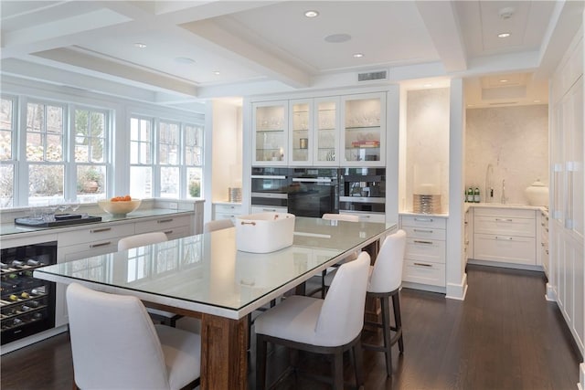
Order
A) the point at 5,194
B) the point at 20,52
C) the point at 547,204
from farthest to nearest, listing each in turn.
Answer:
1. the point at 547,204
2. the point at 5,194
3. the point at 20,52

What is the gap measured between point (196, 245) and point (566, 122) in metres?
3.20

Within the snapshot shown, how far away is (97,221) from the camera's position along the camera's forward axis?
3.41 meters

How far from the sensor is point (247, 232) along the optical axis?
2271mm

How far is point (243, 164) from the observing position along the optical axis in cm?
549

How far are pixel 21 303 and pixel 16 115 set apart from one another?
2494mm

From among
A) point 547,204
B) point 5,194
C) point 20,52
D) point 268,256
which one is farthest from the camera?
point 547,204

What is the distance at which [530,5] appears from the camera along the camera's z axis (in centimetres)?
280

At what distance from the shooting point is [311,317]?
2041 mm

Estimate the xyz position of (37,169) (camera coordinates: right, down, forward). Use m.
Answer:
(-3.08, -0.31, 4.63)

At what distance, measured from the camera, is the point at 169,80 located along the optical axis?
5148 mm

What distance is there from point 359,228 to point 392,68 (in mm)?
2206

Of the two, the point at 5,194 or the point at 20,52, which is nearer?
the point at 20,52

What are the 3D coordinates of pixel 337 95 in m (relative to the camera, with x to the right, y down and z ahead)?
(0.57, -1.27, 4.88)

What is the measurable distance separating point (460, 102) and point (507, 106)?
234cm

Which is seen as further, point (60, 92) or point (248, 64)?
point (60, 92)

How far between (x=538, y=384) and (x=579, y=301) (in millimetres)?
766

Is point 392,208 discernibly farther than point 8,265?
Yes

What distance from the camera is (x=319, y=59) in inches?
167

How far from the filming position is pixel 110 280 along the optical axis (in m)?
1.65

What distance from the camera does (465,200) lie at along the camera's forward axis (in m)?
6.26

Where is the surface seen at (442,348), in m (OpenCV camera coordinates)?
(1.17, 1.19, 2.99)

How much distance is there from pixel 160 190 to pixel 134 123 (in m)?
1.20
